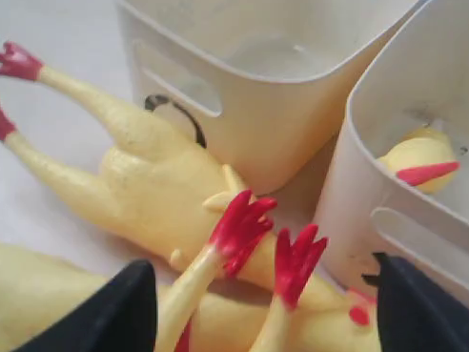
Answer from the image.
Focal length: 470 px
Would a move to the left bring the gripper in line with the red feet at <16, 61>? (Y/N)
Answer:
Y
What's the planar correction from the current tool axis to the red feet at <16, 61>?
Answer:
left by 16.8 centimetres / up by 2.6 centimetres
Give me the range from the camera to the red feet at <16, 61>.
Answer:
32.3 centimetres
